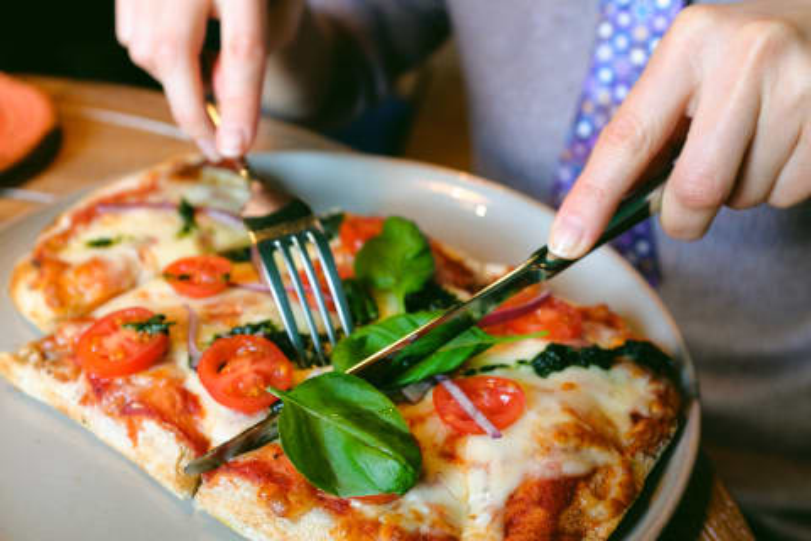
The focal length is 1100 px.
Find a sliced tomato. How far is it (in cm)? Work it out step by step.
Position in the image: (541, 318)
Edges: (487, 327), (582, 320)
Apparent size = √((582 - 487)² + (327 - 320)²) = 95 px
Real size ≈ 3.4 cm
Distance = focal length × real size / apparent size = 1100 × 3.4 / 95 = 39.4 cm
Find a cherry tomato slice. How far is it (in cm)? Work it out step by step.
Position in the image: (244, 372)
Edges: (198, 369), (291, 376)
Apparent size = √((291 - 198)² + (376 - 369)²) = 93 px
Real size ≈ 3.2 cm
Distance = focal length × real size / apparent size = 1100 × 3.2 / 93 = 37.8 cm
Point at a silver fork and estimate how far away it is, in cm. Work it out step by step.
Position in the image: (286, 240)
Edges: (212, 105), (326, 362)
Apparent size = √((326 - 212)² + (362 - 105)²) = 281 px
Real size ≈ 10.8 cm
Distance = focal length × real size / apparent size = 1100 × 10.8 / 281 = 42.3 cm
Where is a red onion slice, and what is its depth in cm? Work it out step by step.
Position in the image: (168, 205)
Edges: (98, 205), (240, 218)
Apparent size = √((240 - 98)² + (218 - 205)²) = 143 px
Real size ≈ 6.0 cm
Distance = focal length × real size / apparent size = 1100 × 6.0 / 143 = 46.2 cm
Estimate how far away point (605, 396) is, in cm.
37.8
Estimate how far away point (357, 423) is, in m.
0.339
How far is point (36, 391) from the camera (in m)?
0.400
